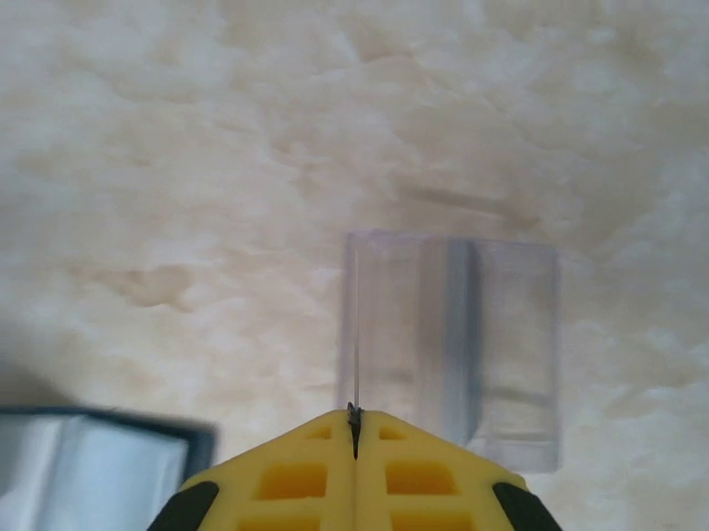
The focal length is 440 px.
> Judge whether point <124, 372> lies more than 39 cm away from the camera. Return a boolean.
false
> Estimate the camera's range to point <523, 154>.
approximately 26.1 cm
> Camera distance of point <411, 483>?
approximately 7.1 cm
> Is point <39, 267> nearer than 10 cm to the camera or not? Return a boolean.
false
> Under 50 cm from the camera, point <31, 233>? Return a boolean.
true
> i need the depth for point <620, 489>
approximately 23.2 cm
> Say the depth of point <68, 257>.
approximately 25.7 cm
